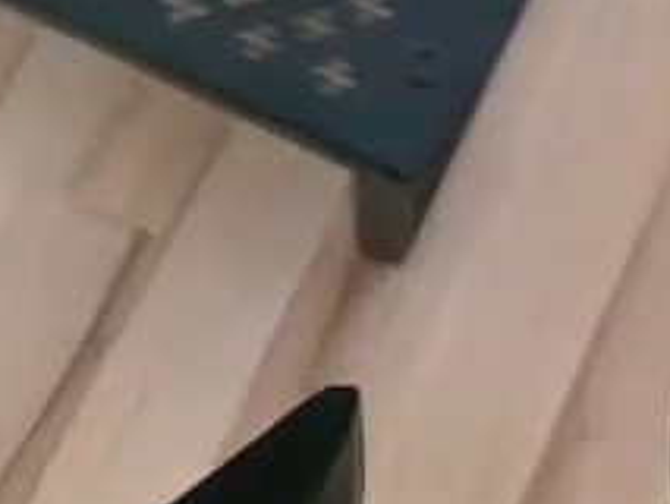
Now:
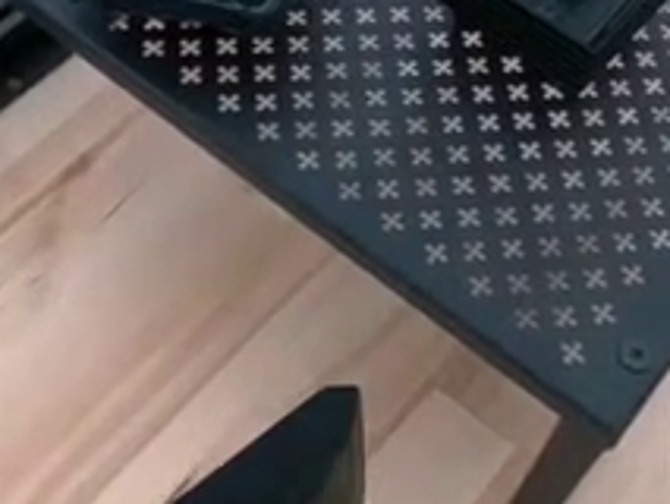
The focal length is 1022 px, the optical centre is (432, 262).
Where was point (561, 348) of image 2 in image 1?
[315, 73]
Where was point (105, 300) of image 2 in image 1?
out of view
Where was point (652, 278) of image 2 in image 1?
out of view
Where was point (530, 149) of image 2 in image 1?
out of view
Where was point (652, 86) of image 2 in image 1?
out of view
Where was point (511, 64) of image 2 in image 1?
out of view
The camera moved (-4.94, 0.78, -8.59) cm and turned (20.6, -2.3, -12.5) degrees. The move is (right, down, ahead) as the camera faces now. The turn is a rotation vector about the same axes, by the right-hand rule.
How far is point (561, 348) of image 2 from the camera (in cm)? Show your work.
Same point in image 1: (315, 73)
Lens distortion: small
With the camera's turn undone = (315, 73) rotated by (-20.6, 2.3, 12.5) degrees = (360, 425)
Parallax in x = 360 - 561 = -201 px
Pixels from centre = 360 - 432 = -72 px
Depth = (focal length × move right - pixels from centre × move ahead) / parallax = (1022 × (-4.94) - (-72) × (-8.59)) / (-201) = (-5048.68 - 618.48) / (-201) = -5667.16 / (-201) = 28.2 cm
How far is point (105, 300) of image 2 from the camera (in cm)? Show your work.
Same point in image 1: out of view, so can't triangulate
Depth ≈ 42.4 cm
